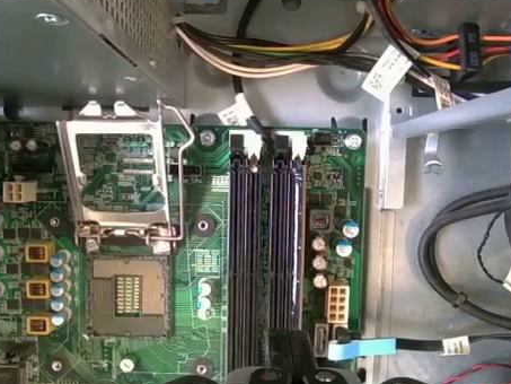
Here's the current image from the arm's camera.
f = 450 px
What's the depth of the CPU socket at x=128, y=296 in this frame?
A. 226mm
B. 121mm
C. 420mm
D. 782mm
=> A
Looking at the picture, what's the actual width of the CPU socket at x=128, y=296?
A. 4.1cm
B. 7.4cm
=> A
